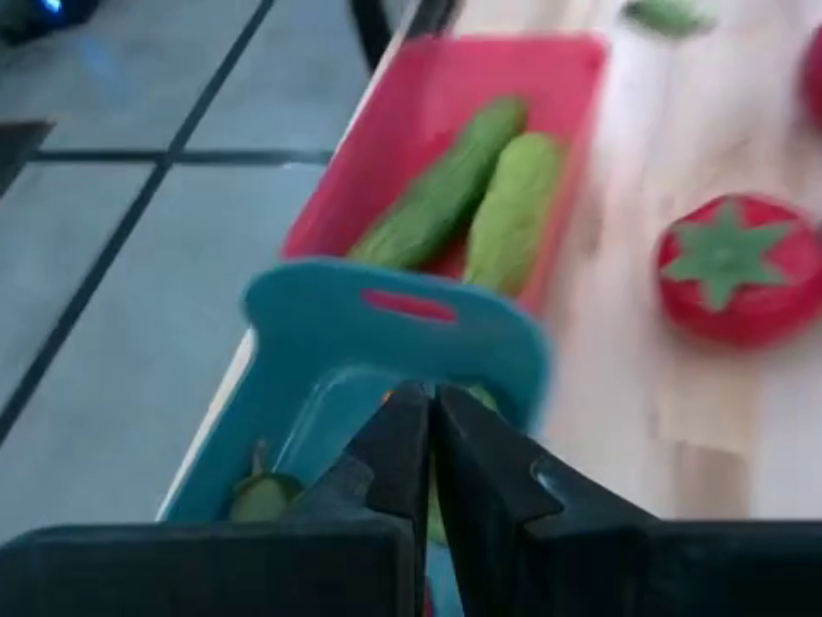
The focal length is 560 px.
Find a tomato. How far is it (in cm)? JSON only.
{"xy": [744, 264], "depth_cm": 21.6}
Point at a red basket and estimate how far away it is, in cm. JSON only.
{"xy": [447, 74], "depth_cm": 35.5}
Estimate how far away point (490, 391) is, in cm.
26.2
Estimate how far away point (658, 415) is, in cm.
25.2
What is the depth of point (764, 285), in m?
0.21
